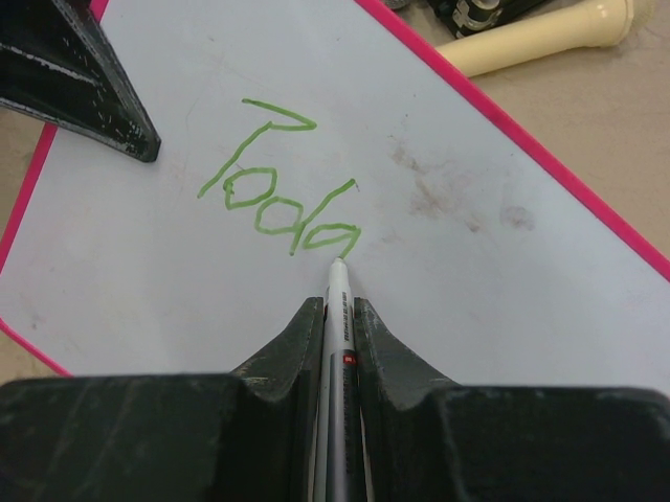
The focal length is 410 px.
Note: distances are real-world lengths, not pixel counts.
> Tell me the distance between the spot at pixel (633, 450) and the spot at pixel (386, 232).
0.151 m
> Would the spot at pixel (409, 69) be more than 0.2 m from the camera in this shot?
nope
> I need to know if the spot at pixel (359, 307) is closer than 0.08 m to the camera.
nope
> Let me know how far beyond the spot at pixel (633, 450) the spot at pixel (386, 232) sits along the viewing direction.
0.149 m
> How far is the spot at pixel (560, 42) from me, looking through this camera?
0.354 m
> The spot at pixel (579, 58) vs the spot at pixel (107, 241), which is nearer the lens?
the spot at pixel (107, 241)
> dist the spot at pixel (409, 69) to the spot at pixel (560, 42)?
0.283 m
